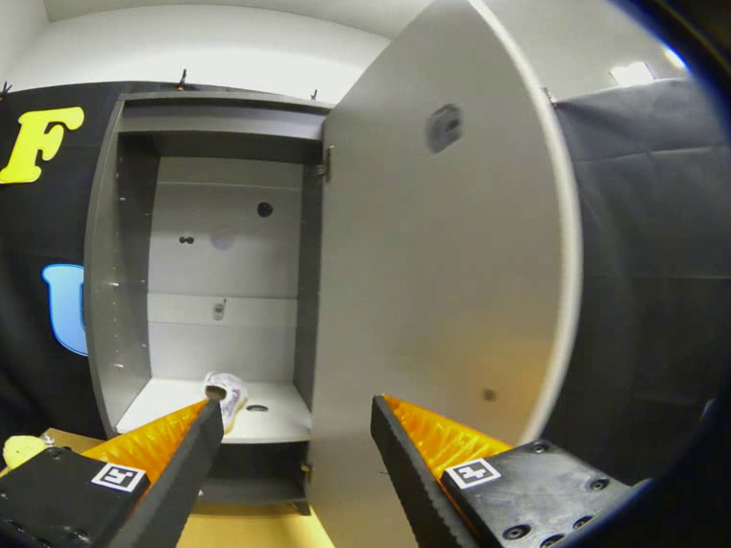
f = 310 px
The distance from the camera to the point at (393,324) comes out to 27 centimetres.
In this image, the depth of the grey shoe cabinet at (119,256) is roughly 40 centimetres.
The distance of the grey shoe cabinet at (119,256) from the point at (317,414) is about 44 centimetres.
The point at (298,339) sits 66 centimetres from the camera.
From where the picture was taken, the point at (543,209) is about 14 centimetres away.
The point at (317,414) is at a depth of 43 centimetres.
The distance of the point at (393,324) from the point at (543,209) is about 17 centimetres.
Of the pair the point at (458,76) and the point at (384,491), the one farther out is the point at (384,491).
